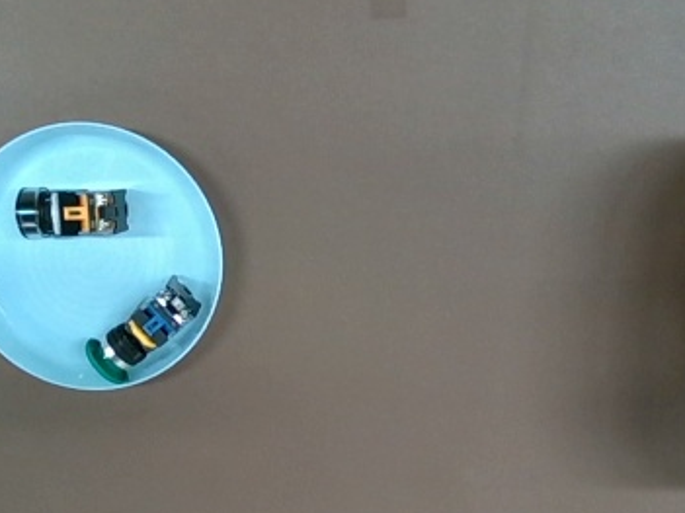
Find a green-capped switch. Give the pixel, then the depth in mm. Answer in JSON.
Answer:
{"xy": [145, 334], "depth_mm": 497}

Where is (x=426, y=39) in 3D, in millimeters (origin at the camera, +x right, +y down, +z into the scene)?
(55, -143, 512)

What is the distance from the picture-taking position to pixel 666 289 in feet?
1.779

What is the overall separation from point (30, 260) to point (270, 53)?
22.0 cm

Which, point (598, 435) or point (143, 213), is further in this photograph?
point (598, 435)

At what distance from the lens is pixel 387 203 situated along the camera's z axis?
52.7cm

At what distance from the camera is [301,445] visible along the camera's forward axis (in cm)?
55.0

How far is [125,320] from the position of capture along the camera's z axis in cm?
52.8

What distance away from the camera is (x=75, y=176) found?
515 millimetres

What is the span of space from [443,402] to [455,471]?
54 millimetres

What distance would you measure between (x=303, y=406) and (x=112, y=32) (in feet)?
0.953

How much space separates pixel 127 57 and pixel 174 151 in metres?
0.069

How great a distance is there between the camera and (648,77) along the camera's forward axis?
52.1 centimetres

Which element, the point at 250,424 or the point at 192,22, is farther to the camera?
the point at 250,424

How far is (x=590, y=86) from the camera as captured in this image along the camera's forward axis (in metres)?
0.520

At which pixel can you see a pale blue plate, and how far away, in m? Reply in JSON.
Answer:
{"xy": [10, 262], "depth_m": 0.521}

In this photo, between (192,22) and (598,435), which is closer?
(192,22)

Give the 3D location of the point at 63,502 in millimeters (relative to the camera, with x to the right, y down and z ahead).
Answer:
(-211, 186, 550)

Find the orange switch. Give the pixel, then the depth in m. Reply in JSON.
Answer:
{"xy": [75, 213], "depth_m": 0.483}

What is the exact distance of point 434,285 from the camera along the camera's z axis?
536mm
